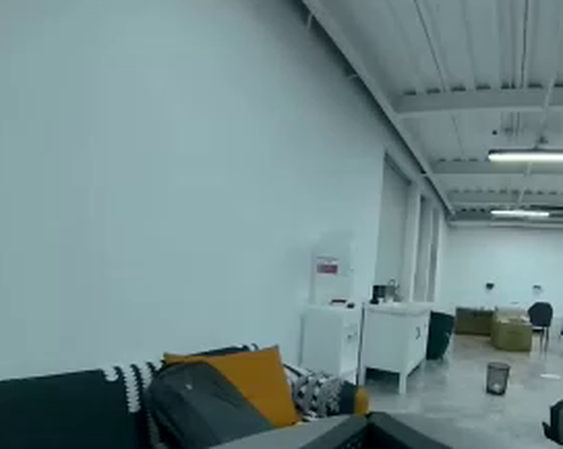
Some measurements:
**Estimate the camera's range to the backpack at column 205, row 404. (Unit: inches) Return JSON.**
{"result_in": 37.6}

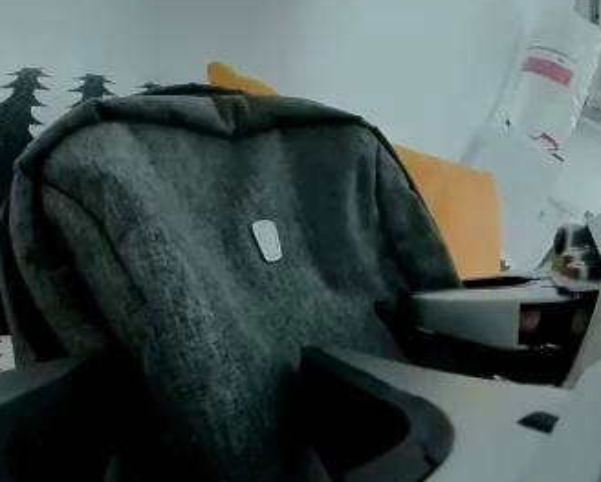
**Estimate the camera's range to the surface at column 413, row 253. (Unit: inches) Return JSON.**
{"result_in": 7.8}

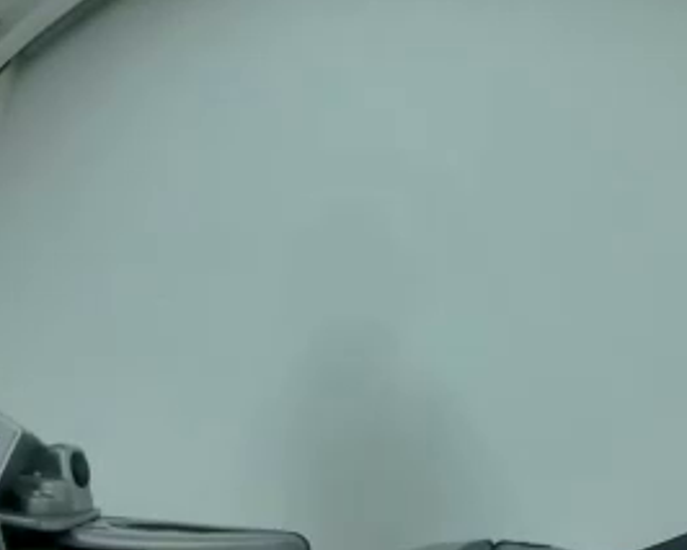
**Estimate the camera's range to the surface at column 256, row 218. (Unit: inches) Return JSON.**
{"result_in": 35.8}

